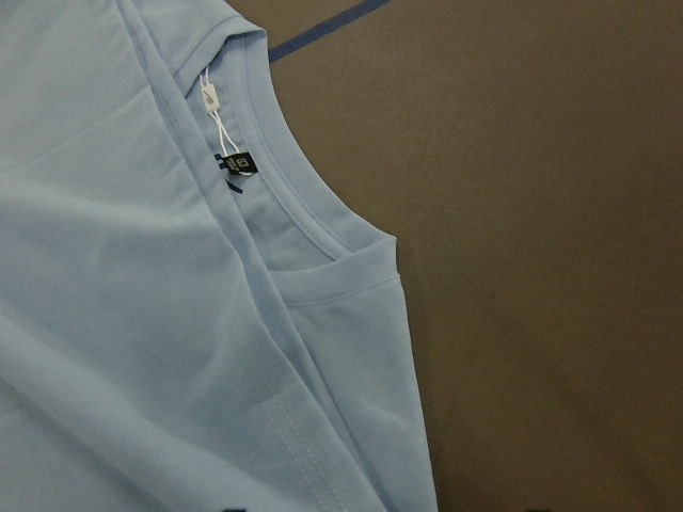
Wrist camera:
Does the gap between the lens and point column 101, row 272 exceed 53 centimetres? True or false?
false
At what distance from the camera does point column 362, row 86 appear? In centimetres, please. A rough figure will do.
approximately 27 centimetres
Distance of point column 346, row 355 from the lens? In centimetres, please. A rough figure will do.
approximately 21 centimetres
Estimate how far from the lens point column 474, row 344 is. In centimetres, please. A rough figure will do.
approximately 21 centimetres
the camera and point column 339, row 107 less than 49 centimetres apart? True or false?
true
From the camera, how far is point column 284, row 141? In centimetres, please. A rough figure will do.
approximately 27 centimetres
